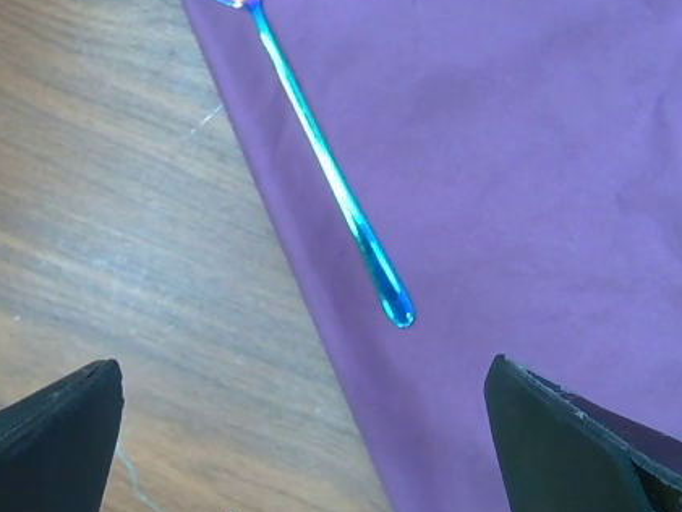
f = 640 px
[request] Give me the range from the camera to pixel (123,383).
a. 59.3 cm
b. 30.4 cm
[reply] b.
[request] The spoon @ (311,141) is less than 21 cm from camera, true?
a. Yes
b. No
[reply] b.
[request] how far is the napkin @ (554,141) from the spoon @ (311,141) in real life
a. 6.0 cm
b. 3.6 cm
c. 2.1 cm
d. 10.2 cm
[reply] d.
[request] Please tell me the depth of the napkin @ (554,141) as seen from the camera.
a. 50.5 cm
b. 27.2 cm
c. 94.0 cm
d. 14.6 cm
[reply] b.
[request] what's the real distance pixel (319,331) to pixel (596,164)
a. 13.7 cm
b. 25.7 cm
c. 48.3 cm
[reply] a.
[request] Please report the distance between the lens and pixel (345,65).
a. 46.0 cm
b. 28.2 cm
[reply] b.
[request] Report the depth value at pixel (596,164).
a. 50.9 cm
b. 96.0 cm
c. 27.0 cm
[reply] c.
